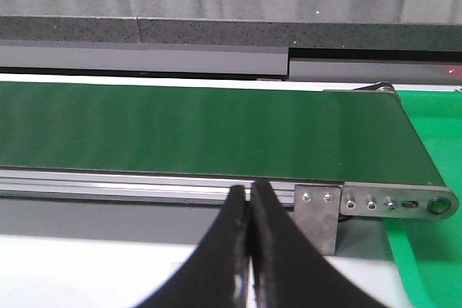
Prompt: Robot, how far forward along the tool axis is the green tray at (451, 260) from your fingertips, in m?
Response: Close to 0.149 m.

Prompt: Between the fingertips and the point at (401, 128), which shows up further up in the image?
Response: In the image, the point at (401, 128) appears further up.

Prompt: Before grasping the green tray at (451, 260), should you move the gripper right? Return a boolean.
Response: True

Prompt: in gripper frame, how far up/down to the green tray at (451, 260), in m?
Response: Shift 0.148 m down.

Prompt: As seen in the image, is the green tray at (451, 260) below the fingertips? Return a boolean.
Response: True.

